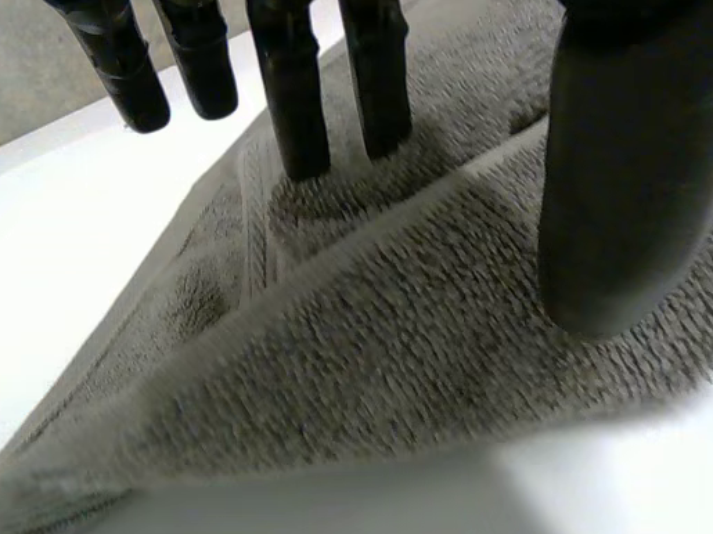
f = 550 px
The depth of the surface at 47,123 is 602 mm.
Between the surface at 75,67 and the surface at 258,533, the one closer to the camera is the surface at 258,533.
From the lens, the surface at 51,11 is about 556 mm away.
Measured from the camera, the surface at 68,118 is 591 mm away.
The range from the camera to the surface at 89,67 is 591 mm.
